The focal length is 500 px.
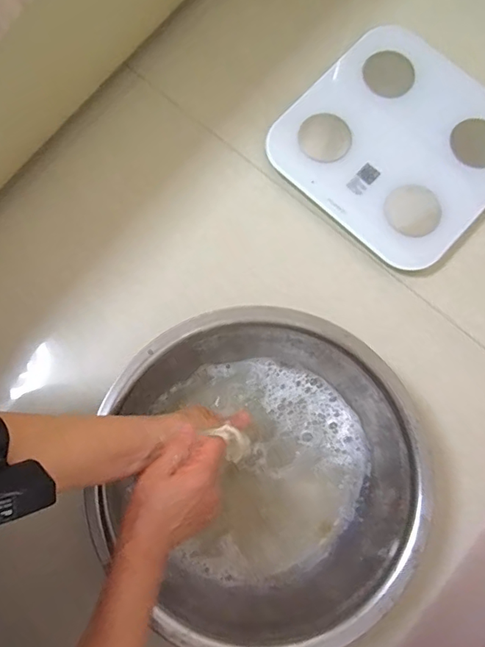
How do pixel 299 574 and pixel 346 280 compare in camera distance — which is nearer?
pixel 299 574

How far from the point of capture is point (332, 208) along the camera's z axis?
0.656m

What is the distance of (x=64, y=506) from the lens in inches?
25.84

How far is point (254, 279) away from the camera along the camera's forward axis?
2.160 ft

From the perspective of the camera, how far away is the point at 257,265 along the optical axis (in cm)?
66.0

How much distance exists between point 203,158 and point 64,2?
0.239m

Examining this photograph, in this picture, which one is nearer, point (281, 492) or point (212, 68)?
point (281, 492)

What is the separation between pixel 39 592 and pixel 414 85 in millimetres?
832

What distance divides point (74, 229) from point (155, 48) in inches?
11.50

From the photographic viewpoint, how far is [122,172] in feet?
2.238

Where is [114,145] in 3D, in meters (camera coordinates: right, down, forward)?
(-0.178, -0.246, 0.692)

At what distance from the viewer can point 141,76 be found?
714mm

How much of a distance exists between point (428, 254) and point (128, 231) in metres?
0.389

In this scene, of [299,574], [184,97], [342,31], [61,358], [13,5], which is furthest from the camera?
[342,31]

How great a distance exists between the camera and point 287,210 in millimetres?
662

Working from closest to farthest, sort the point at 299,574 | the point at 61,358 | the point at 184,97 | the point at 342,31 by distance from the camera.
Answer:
the point at 299,574
the point at 61,358
the point at 184,97
the point at 342,31

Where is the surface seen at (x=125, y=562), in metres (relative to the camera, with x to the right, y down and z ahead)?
(-0.093, 0.190, 0.382)

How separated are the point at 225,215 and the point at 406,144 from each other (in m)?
0.250

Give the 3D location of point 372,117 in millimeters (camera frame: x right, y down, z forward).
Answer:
(169, -270, 678)

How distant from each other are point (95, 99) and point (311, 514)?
0.629 m

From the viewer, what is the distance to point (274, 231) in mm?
662

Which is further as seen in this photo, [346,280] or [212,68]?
[212,68]

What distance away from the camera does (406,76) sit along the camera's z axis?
0.698 meters
